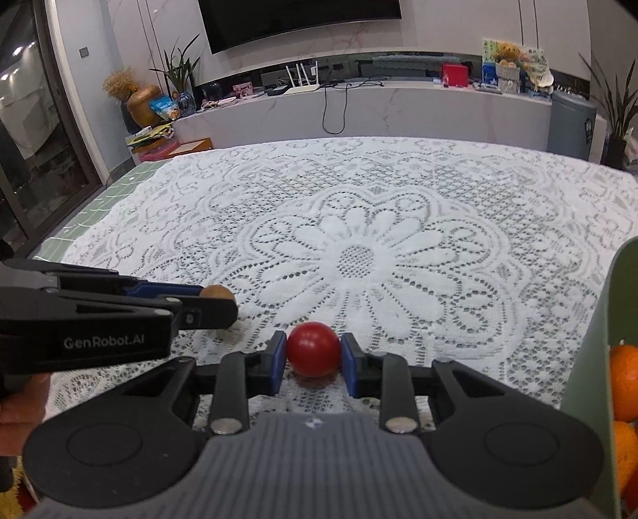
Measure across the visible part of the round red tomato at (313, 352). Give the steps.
True size ≈ 2.6 cm
Opposite edges: (313, 321), (313, 377)
Size in the image = 377 − 321 = 56 px
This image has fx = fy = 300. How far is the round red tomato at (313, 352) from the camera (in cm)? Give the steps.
Distance = focal length × true size ÷ size in the image = 300 × 2.6 ÷ 56 = 13.9 cm
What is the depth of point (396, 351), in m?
0.167
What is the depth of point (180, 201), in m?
0.382
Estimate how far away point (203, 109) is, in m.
1.799
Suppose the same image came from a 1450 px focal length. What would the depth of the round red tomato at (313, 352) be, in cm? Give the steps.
Distance = focal length × true size ÷ size in the image = 1450 × 2.6 ÷ 56 = 67.3 cm
